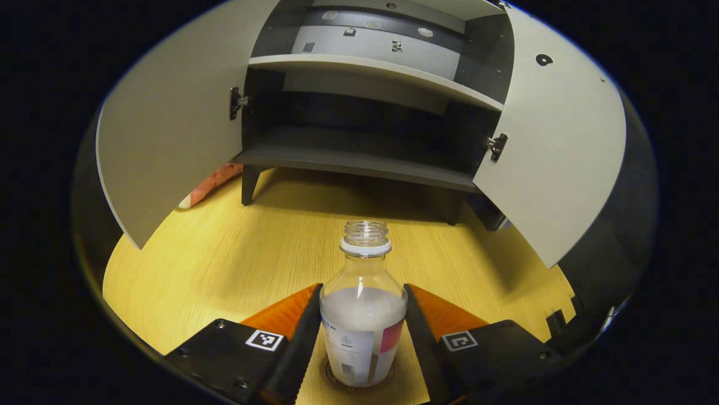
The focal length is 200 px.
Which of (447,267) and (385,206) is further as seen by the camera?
(385,206)

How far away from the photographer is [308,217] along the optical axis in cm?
36.3

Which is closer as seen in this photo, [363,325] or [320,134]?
[363,325]

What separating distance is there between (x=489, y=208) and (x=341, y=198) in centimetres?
37.7

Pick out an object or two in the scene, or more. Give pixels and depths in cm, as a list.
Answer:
- yellow wood-grain table (229, 254): 25.3 cm

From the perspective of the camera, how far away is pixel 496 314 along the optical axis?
224 millimetres

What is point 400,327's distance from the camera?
0.105 meters

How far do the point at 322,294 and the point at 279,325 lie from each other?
0.138 feet

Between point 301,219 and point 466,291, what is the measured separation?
0.332 meters

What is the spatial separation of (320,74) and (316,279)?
550 millimetres

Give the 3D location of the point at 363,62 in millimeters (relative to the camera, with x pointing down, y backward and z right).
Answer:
(-240, -226, 4)

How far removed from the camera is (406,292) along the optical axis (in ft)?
0.408

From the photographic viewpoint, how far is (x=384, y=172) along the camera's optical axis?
30.5cm

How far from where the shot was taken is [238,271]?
23.4 centimetres

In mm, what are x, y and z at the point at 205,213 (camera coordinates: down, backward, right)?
(23, -308, -313)

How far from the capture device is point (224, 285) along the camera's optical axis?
207 millimetres

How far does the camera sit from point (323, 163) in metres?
0.290

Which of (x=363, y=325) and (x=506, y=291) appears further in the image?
(x=506, y=291)
